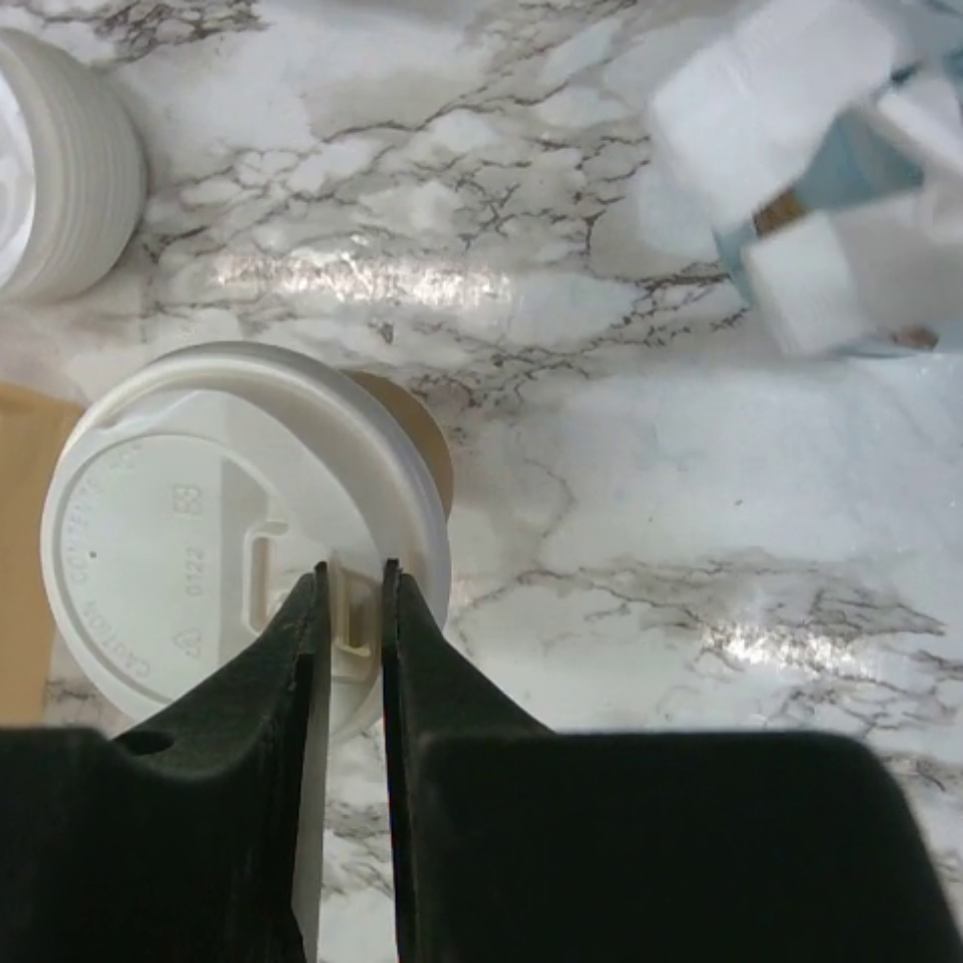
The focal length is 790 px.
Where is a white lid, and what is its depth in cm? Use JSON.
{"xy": [237, 466], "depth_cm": 14.6}
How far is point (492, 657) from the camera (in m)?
0.293
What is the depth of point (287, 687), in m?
0.091
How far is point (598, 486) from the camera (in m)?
0.273
